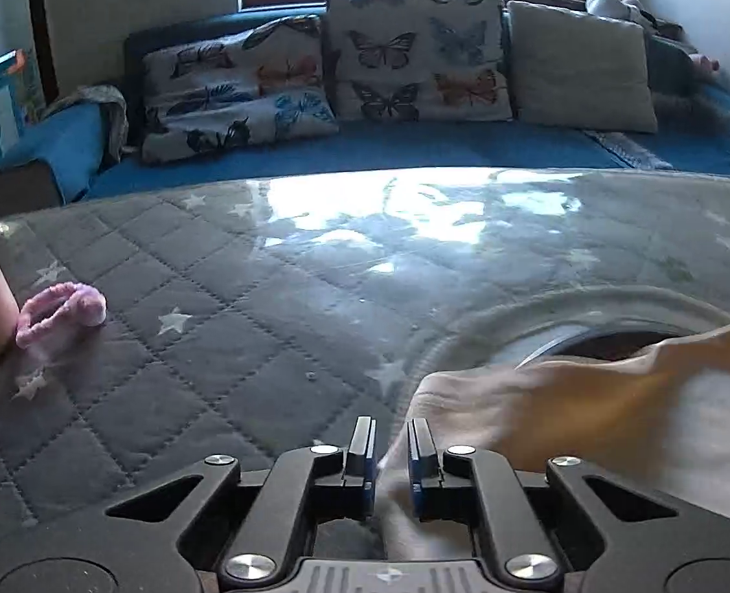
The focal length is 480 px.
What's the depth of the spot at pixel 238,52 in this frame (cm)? 141.3 centimetres.
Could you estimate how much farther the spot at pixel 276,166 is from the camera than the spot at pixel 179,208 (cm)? 87.0 centimetres.
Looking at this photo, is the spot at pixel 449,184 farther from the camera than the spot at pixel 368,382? Yes.
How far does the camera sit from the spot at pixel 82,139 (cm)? 115.5 centimetres.
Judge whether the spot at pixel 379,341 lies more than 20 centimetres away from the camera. Yes.
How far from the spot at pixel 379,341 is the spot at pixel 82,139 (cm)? 130.3 centimetres.
